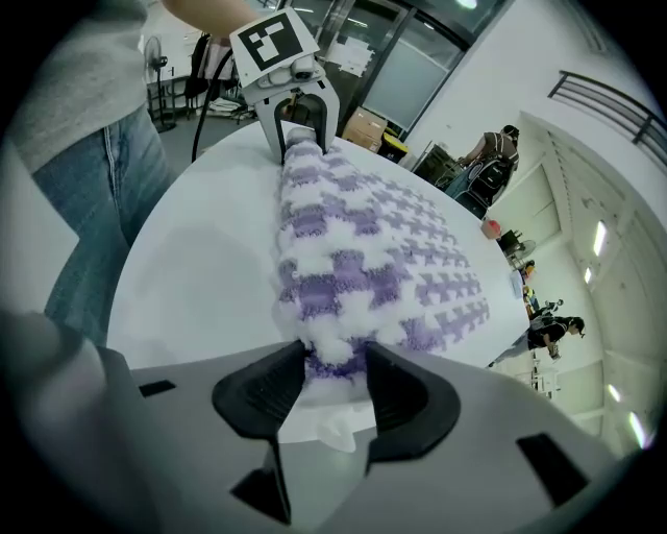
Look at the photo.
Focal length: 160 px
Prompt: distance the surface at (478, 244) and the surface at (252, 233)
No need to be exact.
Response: approx. 63 cm

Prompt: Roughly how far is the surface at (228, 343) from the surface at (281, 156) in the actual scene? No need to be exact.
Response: approx. 24 cm

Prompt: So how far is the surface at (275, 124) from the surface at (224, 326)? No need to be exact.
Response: approx. 24 cm

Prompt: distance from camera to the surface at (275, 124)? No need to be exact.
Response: approx. 16 cm

